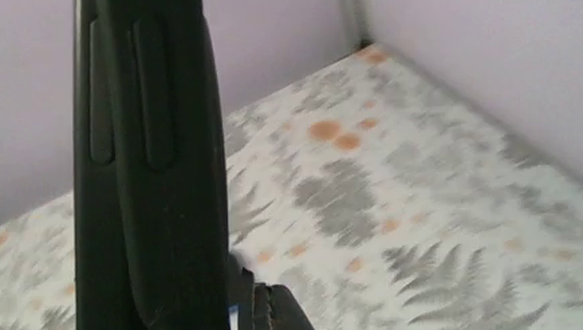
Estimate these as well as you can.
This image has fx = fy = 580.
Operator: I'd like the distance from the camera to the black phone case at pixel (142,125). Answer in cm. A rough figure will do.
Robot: Approximately 7 centimetres.
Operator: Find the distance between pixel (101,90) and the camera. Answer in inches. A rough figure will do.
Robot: About 3 inches from the camera.
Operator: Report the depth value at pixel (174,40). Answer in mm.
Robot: Around 64 millimetres.
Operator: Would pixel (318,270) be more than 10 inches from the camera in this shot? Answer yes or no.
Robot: yes
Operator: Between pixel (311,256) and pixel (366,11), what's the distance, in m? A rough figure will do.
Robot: Roughly 0.42 metres.
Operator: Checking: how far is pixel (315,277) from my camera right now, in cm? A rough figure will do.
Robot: 58 centimetres.
